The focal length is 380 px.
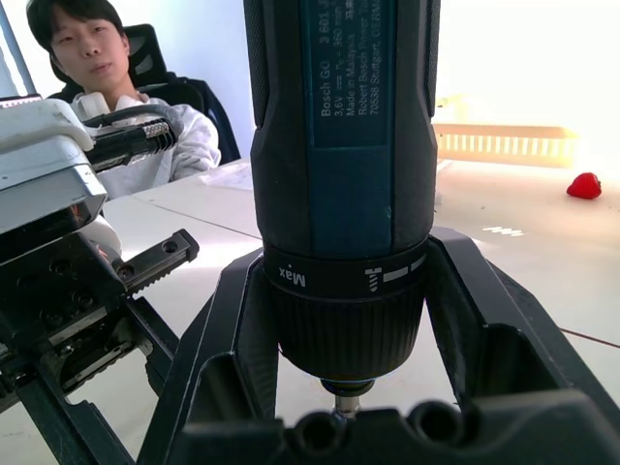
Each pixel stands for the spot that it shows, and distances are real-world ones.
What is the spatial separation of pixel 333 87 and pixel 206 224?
473 millimetres

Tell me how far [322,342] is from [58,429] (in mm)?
83

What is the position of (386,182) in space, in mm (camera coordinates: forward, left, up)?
(67, -13, 9)

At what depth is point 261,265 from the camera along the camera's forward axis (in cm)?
8.9

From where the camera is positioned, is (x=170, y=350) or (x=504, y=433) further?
(x=170, y=350)

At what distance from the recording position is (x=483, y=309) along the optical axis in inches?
2.44

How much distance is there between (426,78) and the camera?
6.6cm

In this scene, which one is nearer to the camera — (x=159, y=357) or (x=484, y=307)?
(x=484, y=307)

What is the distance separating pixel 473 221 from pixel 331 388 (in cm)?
39.6

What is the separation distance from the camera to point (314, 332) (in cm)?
8.1

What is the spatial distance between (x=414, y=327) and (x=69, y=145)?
3.73 inches

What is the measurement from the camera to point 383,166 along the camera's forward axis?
66mm

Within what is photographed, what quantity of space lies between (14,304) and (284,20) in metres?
0.112

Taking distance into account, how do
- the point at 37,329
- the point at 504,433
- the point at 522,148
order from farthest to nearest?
the point at 522,148, the point at 37,329, the point at 504,433

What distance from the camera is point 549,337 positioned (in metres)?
0.061

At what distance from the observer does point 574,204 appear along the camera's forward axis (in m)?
0.465

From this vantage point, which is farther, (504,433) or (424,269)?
(424,269)

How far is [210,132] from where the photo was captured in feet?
3.355

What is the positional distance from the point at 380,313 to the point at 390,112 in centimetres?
3.9

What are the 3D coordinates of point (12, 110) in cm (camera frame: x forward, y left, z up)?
(8.6, 7.0, 2.8)

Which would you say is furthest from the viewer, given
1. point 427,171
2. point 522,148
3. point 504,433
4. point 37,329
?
point 522,148

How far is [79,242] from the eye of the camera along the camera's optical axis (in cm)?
12.5

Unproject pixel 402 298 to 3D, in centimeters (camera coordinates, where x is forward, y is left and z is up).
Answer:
(7.8, -1.9, -1.4)
